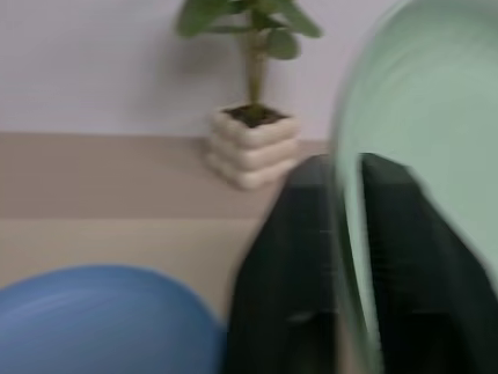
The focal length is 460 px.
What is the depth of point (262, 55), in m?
0.536
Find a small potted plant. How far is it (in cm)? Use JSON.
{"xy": [237, 1], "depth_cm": 50.0}
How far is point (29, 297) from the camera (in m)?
0.314
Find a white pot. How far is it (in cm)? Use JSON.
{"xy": [248, 156], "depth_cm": 51.9}
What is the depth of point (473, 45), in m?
0.163
